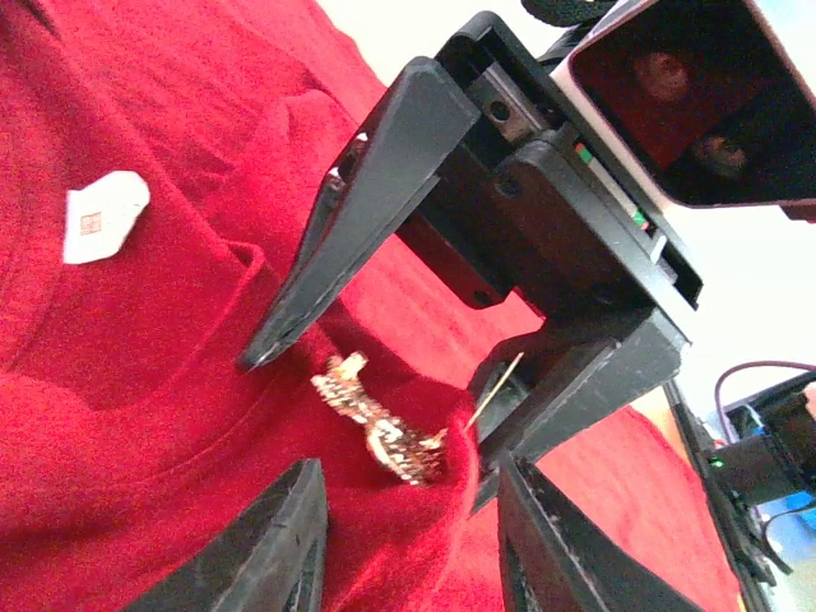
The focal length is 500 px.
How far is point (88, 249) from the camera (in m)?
0.137
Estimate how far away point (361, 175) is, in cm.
10.7
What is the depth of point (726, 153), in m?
0.089
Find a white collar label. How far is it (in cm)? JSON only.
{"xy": [106, 217], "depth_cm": 14.3}
